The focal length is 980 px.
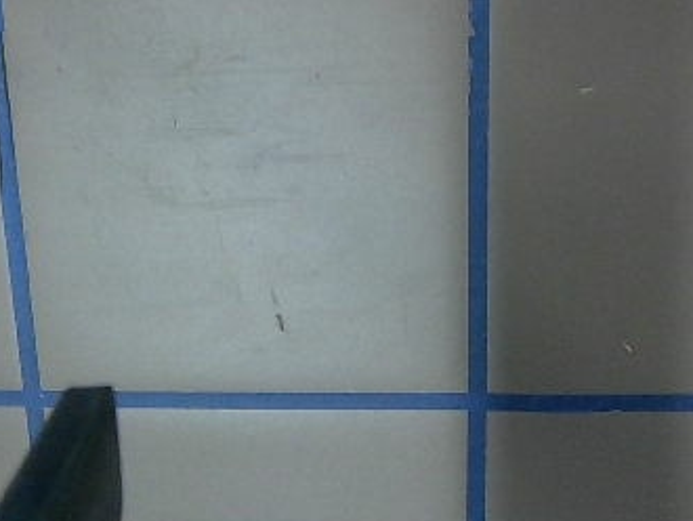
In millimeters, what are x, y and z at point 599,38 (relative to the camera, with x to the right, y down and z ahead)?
(119, -104, 456)

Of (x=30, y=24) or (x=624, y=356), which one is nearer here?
(x=30, y=24)

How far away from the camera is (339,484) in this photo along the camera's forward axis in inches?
21.37

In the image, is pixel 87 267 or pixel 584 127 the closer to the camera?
pixel 584 127

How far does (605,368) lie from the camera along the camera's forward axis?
0.510 metres

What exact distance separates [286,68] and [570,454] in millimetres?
249

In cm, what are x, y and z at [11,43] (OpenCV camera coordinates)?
(-16.6, -10.7, 47.7)

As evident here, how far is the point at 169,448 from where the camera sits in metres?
0.544

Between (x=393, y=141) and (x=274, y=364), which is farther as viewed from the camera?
(x=274, y=364)

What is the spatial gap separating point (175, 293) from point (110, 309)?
37 millimetres

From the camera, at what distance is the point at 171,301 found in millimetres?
516

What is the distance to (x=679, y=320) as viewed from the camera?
1.636 ft

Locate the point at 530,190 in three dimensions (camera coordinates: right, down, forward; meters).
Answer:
(0.090, -0.035, 0.482)

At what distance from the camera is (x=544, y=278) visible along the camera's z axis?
496 millimetres

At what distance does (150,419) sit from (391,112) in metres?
0.212

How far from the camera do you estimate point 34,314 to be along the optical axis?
1.718ft

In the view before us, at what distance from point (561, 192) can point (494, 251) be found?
4.4 cm

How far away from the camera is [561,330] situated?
1.657ft

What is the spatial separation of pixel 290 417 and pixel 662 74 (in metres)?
0.257

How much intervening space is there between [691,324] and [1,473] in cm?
37.9

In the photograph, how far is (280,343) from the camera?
20.43 inches
